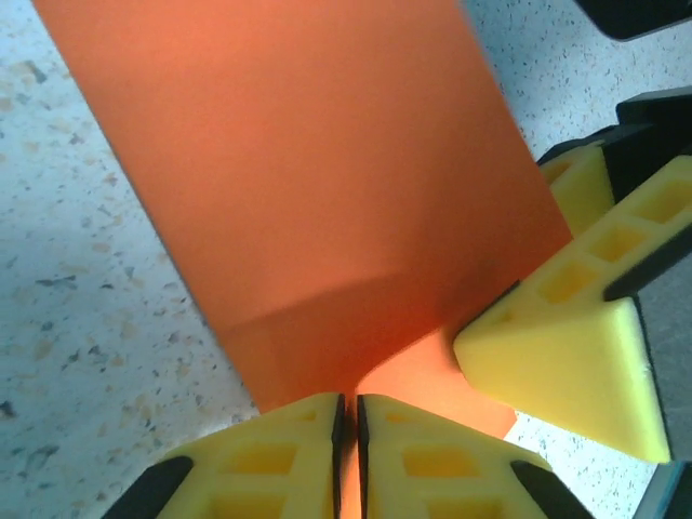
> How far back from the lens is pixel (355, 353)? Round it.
12 centimetres
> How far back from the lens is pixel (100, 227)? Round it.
9 centimetres
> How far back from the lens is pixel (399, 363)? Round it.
12 centimetres
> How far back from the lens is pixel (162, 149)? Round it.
10 centimetres
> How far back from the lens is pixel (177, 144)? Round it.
10 centimetres
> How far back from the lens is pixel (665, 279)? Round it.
7 centimetres
